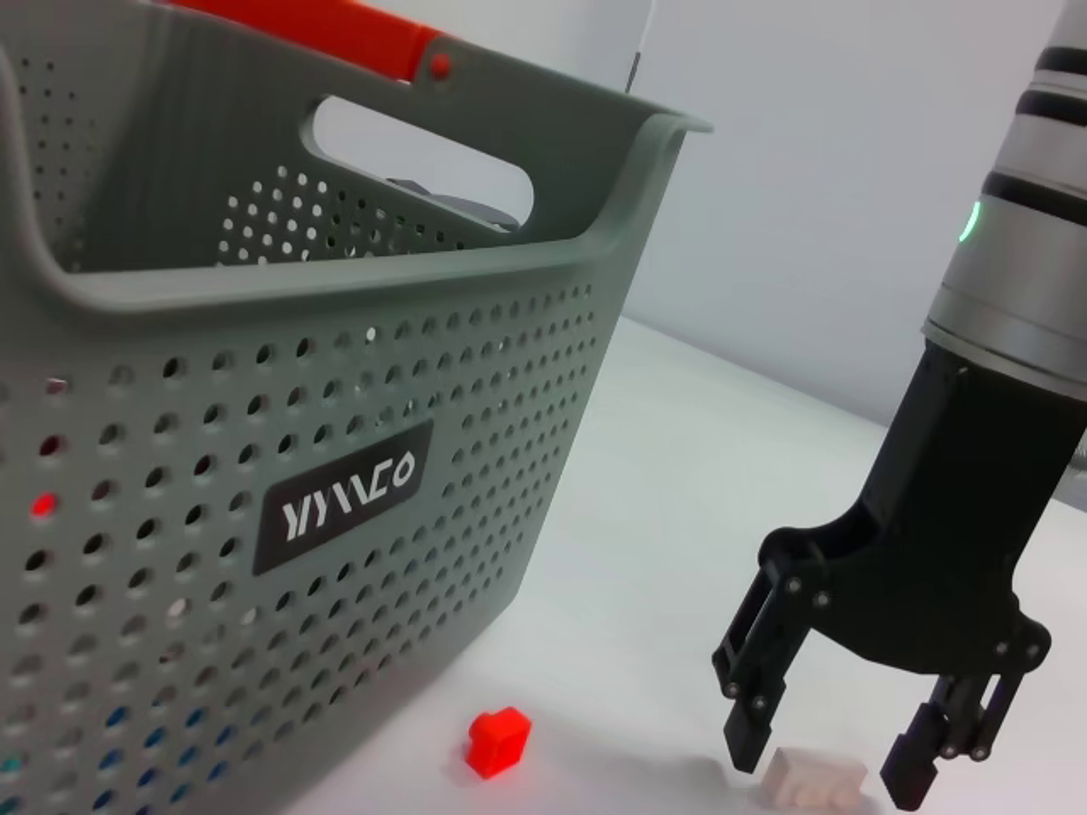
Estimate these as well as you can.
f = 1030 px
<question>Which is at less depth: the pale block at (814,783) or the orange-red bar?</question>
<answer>pale block</answer>
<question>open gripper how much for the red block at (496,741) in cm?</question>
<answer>1.8</answer>
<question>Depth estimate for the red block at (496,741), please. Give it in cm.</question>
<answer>31.1</answer>
